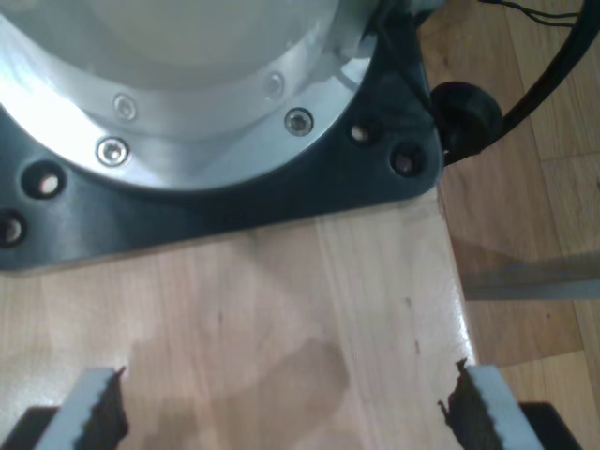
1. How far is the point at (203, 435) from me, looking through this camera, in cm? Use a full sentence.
Looking through the camera, the point at (203, 435) is about 16.9 centimeters away.
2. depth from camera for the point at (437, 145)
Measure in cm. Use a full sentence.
Measured from the camera, the point at (437, 145) is 18.4 centimeters away.
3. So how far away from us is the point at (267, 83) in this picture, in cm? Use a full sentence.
The point at (267, 83) is at a depth of 15.1 centimeters.
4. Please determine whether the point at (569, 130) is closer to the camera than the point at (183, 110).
nope
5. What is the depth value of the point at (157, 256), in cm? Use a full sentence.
Seen from the camera, the point at (157, 256) lies at a depth of 17.4 centimeters.
